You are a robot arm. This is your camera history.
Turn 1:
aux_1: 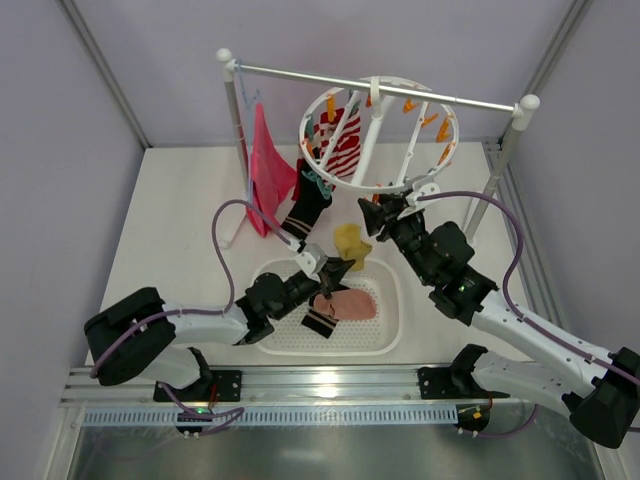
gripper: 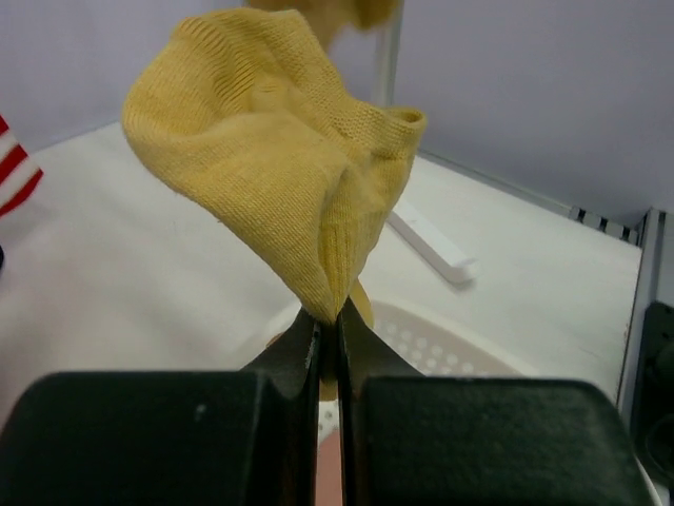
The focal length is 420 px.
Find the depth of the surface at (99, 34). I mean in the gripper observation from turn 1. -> By my estimate, the surface at (99, 34) is 22.1 inches from the camera.
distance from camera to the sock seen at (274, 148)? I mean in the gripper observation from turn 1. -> The range from the camera to the sock seen at (274, 148) is 3.5 inches.
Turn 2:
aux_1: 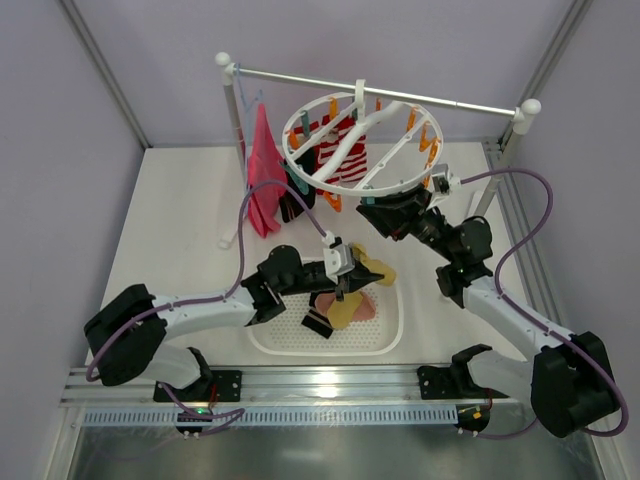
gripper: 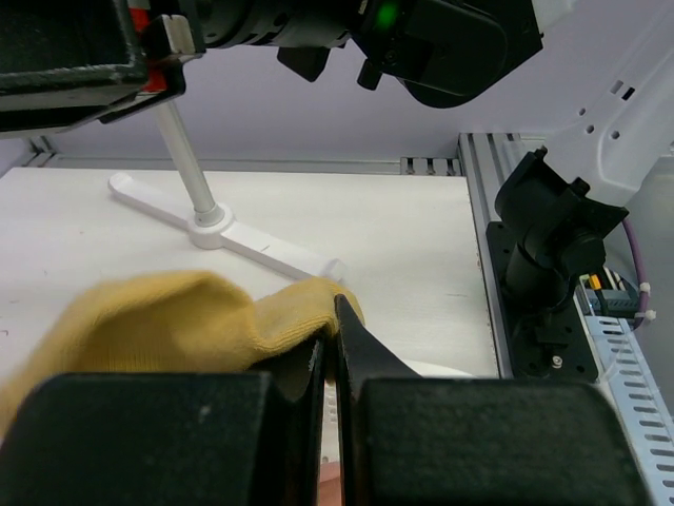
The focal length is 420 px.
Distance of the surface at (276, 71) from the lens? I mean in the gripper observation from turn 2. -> The camera is separated from the surface at (276, 71) by 23.7 inches.
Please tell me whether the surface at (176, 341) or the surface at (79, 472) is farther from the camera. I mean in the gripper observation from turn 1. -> Between the surface at (176, 341) and the surface at (79, 472), the more distant from the lens is the surface at (176, 341).
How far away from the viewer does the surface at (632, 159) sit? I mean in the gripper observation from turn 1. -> Measured from the camera, the surface at (632, 159) is 21.9 inches away.
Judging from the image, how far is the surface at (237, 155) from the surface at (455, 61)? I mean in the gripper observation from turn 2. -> The direct distance between the surface at (237, 155) and the surface at (455, 61) works out to 22.9 inches.
